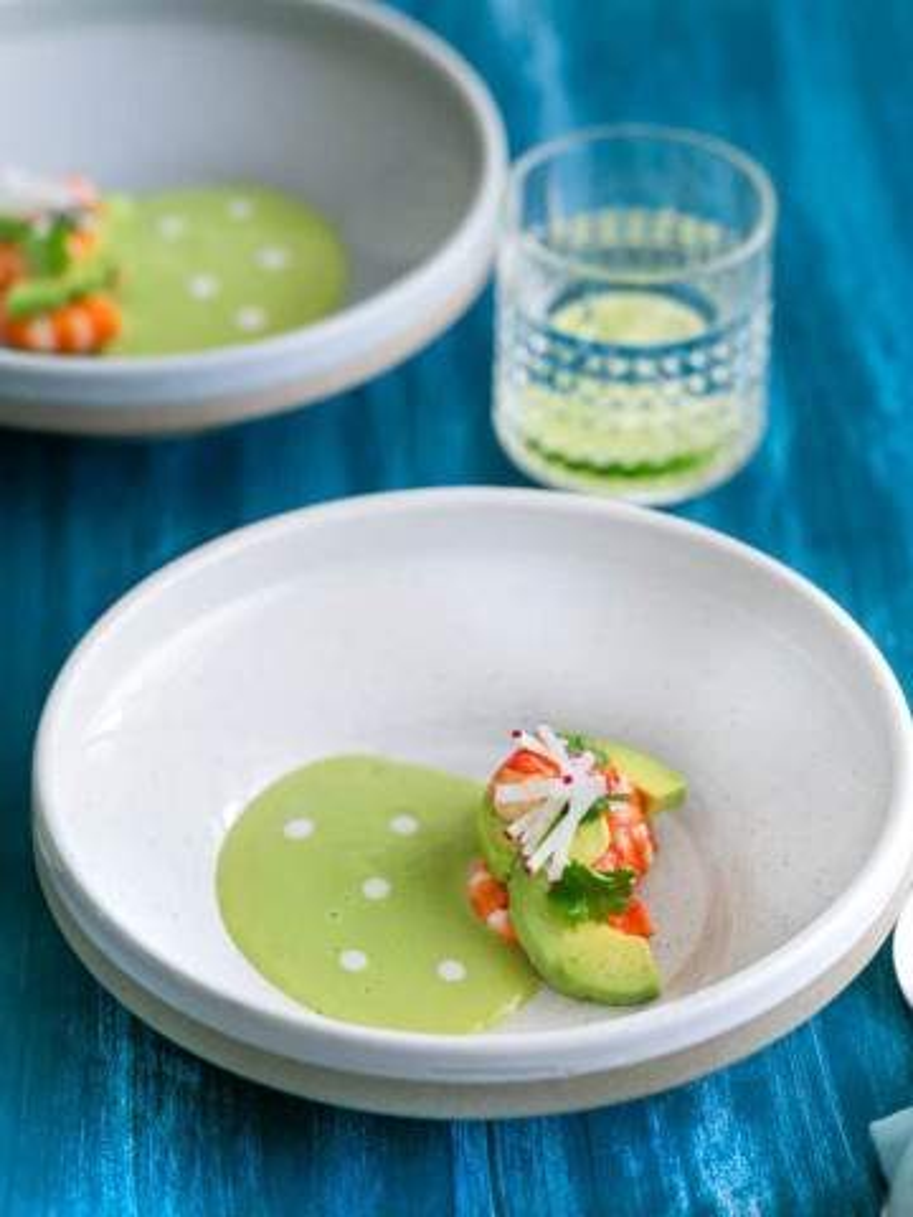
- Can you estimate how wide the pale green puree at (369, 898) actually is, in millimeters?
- 85 mm
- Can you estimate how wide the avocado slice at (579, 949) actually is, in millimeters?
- 20 mm
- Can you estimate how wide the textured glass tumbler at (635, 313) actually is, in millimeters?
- 83 mm
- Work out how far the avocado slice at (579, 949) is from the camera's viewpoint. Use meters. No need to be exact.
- 0.99 m
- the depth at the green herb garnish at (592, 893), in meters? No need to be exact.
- 0.99 m
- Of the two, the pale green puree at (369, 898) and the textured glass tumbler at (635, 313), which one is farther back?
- the textured glass tumbler
